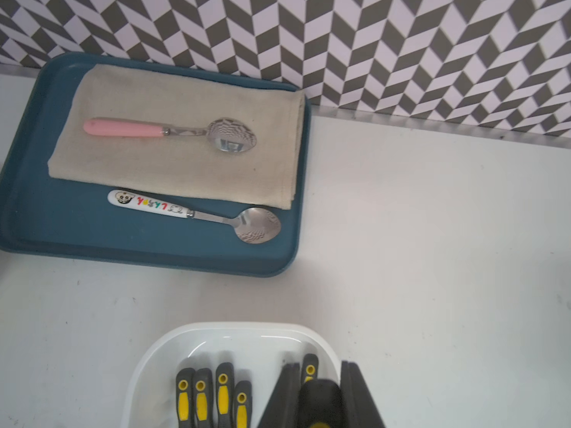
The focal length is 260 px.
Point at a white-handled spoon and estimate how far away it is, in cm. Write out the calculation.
Position in the image: (149, 205)
Edges: (136, 210), (280, 228)
Span in the image = sqrt((280 - 136)^2 + (228 - 210)^2) = 145 px
Real span: about 16.6 cm
Depth = focal length * real span / span in the image = 260 * 16.6 / 145 = 29.8 cm
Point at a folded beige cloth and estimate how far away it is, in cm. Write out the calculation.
Position in the image: (177, 165)
Edges: (67, 120), (298, 152)
Span in the image = sqrt((298 - 67)^2 + (152 - 120)^2) = 233 px
Real span: about 26.7 cm
Depth = focal length * real span / span in the image = 260 * 26.7 / 233 = 29.8 cm
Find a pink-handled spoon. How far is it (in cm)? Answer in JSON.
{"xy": [125, 128], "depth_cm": 29.2}
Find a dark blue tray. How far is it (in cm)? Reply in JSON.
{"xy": [38, 217], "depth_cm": 28.1}
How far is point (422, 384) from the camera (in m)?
0.276
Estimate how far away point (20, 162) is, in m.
0.288
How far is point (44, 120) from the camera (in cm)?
30.9
